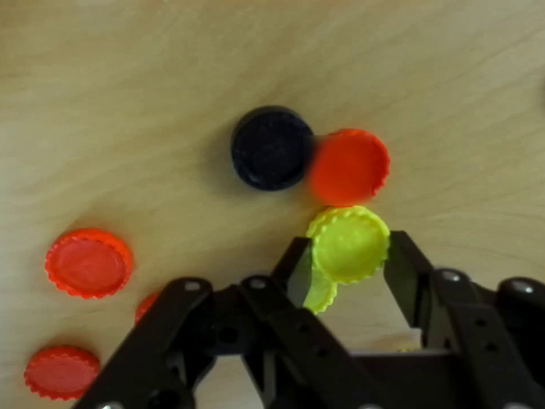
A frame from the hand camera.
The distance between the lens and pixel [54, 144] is 5.8in.
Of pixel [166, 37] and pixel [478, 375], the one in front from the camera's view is pixel [478, 375].
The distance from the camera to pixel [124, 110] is 5.7in.
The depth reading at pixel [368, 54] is 5.8in.
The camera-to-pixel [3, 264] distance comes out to 6.6in.
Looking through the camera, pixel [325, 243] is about 6.9in away.
